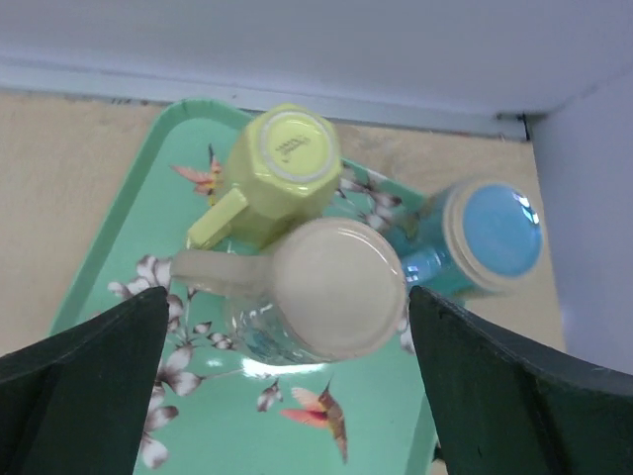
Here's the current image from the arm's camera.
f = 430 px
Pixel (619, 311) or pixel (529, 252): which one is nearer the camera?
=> Pixel (529, 252)
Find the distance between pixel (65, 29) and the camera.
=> Approximately 31.8 centimeters
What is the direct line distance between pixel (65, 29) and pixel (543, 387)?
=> Approximately 38.4 centimeters
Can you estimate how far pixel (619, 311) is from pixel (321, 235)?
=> Approximately 34.9 centimeters
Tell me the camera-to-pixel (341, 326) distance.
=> Approximately 21.7 centimeters
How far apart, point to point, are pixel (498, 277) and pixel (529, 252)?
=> Approximately 3.2 centimeters
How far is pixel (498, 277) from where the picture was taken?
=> Approximately 28.6 centimeters
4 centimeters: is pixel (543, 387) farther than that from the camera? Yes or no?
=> Yes
